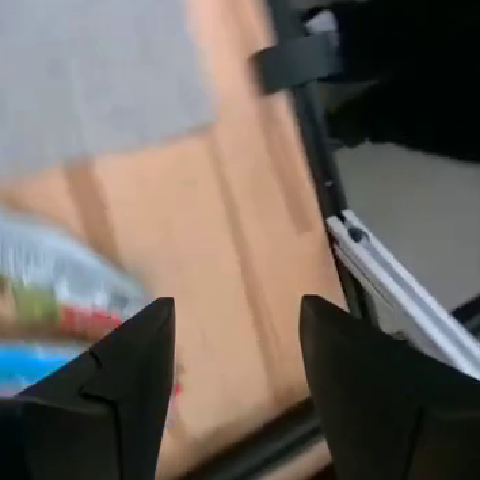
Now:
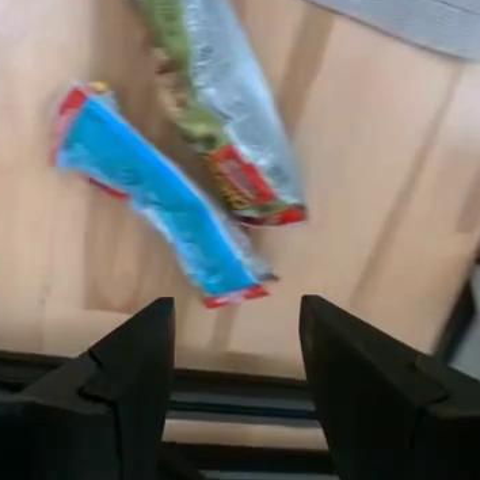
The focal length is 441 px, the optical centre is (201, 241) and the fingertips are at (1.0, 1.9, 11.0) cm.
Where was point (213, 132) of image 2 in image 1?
[48, 304]
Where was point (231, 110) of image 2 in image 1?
[53, 276]
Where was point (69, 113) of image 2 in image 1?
out of view
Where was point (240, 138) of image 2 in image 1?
[73, 292]
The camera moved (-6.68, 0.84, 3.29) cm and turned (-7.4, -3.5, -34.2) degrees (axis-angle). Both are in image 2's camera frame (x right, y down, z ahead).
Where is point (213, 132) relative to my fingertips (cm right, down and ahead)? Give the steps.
Match in image 1: (48, 304)
Lens distortion: small
Corrected for the turn = (48, 304) rotated by (7.4, 3.5, 34.2) degrees = (83, 162)
Shift in x = 83 - 213 = -130 px
Pixels from centre = 83 - 201 = -118 px
Depth = (focal length * move right - pixels from centre * move ahead) / shift = (441 * (-6.68) - (-118) * 3.29) / (-130) = (-2945.88 - (-388.22)) / (-130) = -2557.66 / (-130) = 19.7 cm
Right of the camera = (x - centre x) * depth / focal length = (213 - 201) * 19.7 / 441 = 0.5 cm
Down from the camera = (y - centre y) * depth / focal length = (132 - 241) * 19.7 / 441 = -4.9 cm
From the fingertips = (right, down, depth) - fingertips = (0.5, -4.9, 19.7) - (1.0, 1.9, 11.0) = (-0.5, -6.8, 8.7) cm
Is that point where the fingertips would close? no
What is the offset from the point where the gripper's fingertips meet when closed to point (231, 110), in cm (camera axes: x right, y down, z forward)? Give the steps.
Match in image 1: (53, 276)
Lens distortion: small
Corrected for the turn = (53, 276) rotated by (7.4, 3.5, 34.2) degrees = (102, 141)
Shift in x = 102 - 231 = -129 px
Pixels from centre = 102 - 201 = -99 px
Depth = (focal length * move right - pixels from centre * move ahead) / shift = (441 * (-6.68) - (-99) * 3.29) / (-129) = (-2945.88 - (-325.71)) / (-129) = -2620.17 / (-129) = 20.3 cm
Right of the camera = (x - centre x) * depth / focal length = (231 - 201) * 20.3 / 441 = 1.4 cm
Down from the camera = (y - centre y) * depth / focal length = (110 - 241) * 20.3 / 441 = -6.0 cm
From the fingertips = (right, down, depth) - fingertips = (1.4, -6.0, 20.3) - (1.0, 1.9, 11.0) = (0.4, -7.9, 9.3) cm
Is that point where the fingertips would close? no
